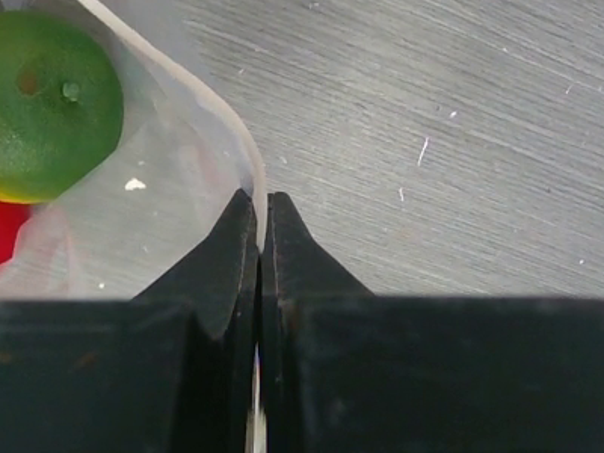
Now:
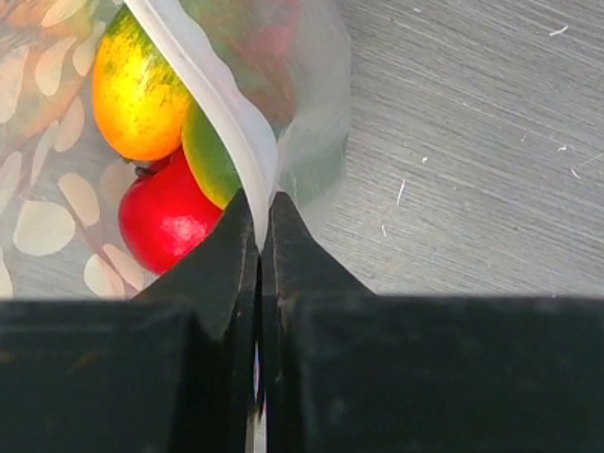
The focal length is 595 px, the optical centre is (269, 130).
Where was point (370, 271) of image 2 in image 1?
[383, 238]
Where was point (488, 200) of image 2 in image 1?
[521, 159]
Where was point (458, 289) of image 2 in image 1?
[479, 255]
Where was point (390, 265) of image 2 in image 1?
[406, 231]
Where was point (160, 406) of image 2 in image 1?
on the gripper
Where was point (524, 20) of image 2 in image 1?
out of view
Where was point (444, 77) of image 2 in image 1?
[483, 17]
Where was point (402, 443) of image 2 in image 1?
on the gripper
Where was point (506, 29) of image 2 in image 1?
out of view
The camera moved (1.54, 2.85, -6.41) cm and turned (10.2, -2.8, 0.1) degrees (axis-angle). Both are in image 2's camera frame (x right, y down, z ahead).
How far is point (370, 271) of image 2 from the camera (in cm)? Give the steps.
Same point in image 1: (383, 238)
Lens distortion: small
Corrected for the turn = (383, 238) rotated by (-10.2, 2.8, -0.1) degrees = (420, 354)
Shift in y = 354 - 271 = 83 px
Pixels from centre = 354 - 130 = 224 px
Depth = (focal length * move down - pixels from centre * move ahead) / shift = (595 * 2.85 - 224 * (-6.41)) / 83 = (1695.75 - (-1435.84)) / 83 = 3131.59 / 83 = 37.7 cm
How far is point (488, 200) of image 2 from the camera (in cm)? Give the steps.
Same point in image 1: (521, 159)
Lens distortion: small
Corrected for the turn = (521, 159) rotated by (-10.2, 2.8, -0.1) degrees = (563, 269)
Shift in x = 563 - 488 = 75 px
Pixels from centre = 563 - 269 = 294 px
Depth = (focal length * move right - pixels from centre * move ahead) / shift = (595 * 1.54 - 294 * (-6.41)) / 75 = (916.3 - (-1884.54)) / 75 = 2800.84 / 75 = 37.3 cm
